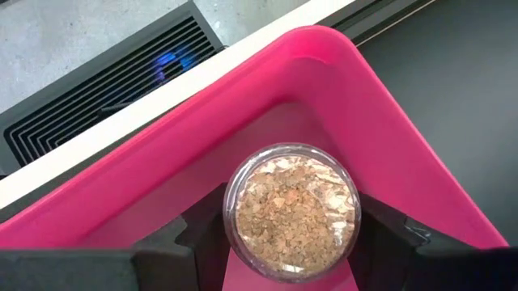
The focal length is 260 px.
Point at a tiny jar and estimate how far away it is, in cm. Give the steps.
Position in the image: (292, 210)
Edges: (223, 212), (360, 212)
Size in pixels = 360 - 223 = 137 px
Actual size ≈ 4.0 cm
Depth = focal length × actual size / size in pixels = 260 × 4.0 / 137 = 7.6 cm
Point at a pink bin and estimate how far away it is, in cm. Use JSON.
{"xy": [295, 103], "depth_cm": 15.9}
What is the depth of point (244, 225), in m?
0.075
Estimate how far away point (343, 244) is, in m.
0.074
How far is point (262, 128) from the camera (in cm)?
15.9
